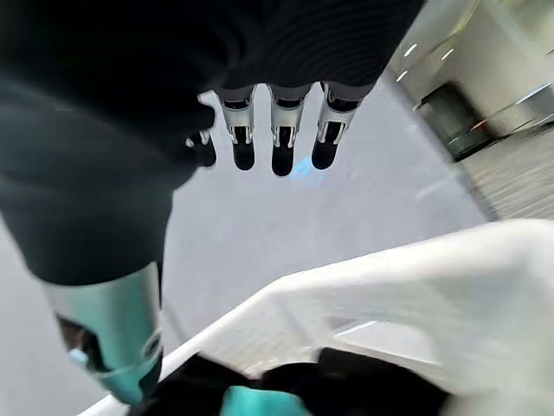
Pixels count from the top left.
For this image, determine the depth of the spot at pixel (203, 280). Use mm. No need to be exact. Leave out the unit.
610

Which one's nearer, the spot at pixel (234, 283) or the spot at pixel (125, 235)?
spot at pixel (125, 235)

What's the camera depth reading for the spot at pixel (223, 213)? Use mm. No need to be exact. Leave out the unit.
581

Quick one: the spot at pixel (343, 220) or the spot at pixel (199, 251), which is farther out from the camera?
spot at pixel (199, 251)

